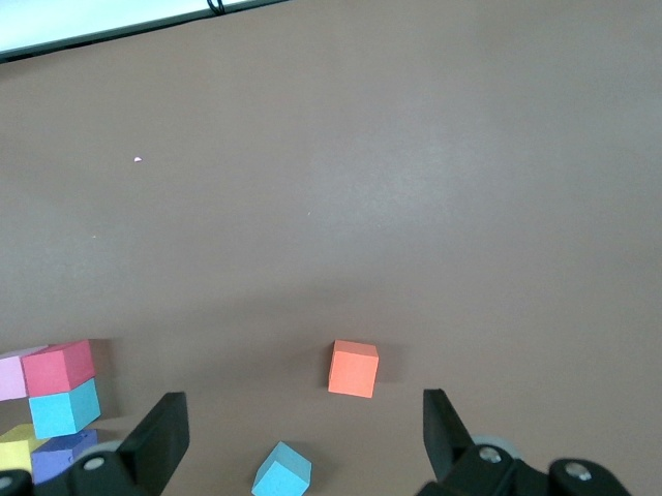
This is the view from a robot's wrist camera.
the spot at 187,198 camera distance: 23.9 inches.
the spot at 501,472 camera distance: 3.8 inches.
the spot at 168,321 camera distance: 24.2 inches.
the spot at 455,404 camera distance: 24.2 inches.
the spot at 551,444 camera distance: 24.2 inches.
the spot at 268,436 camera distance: 24.4 inches.
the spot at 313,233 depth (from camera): 23.8 inches.
